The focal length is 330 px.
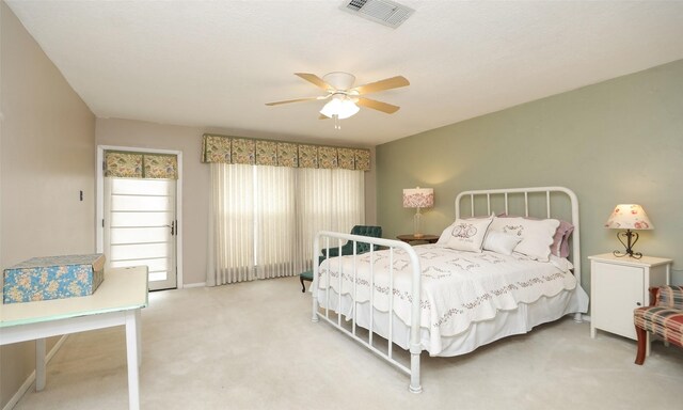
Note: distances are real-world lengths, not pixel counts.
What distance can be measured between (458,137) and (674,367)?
306 cm

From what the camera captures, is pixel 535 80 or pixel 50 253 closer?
pixel 50 253

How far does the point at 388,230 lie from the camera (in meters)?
5.81

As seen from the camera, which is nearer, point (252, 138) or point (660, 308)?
point (660, 308)

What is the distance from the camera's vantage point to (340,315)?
285cm

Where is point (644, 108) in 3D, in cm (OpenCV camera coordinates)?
(258, -82, 278)

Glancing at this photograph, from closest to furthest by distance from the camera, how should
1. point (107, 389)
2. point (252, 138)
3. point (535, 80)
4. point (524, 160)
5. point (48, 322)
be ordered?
point (48, 322)
point (107, 389)
point (535, 80)
point (524, 160)
point (252, 138)

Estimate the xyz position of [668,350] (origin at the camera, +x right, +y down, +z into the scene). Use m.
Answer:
(2.48, 1.10, 2.47)

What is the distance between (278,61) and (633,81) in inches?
120

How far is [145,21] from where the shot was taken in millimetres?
1994

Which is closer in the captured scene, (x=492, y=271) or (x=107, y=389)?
(x=107, y=389)

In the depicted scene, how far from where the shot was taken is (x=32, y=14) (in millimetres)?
1908

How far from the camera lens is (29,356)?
6.95ft

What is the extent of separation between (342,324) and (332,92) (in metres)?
2.06

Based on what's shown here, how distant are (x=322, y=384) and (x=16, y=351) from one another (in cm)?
183

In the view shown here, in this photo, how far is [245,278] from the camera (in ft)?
16.0

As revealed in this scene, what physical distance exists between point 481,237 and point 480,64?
5.32 ft

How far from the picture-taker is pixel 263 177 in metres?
5.00

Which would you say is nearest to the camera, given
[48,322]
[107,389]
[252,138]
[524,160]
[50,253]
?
[48,322]

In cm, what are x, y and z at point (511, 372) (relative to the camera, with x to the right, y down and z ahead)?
(115, 113, 220)

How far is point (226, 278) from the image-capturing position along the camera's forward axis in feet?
15.6

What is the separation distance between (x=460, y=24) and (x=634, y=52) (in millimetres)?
1512

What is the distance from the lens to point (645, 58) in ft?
8.34
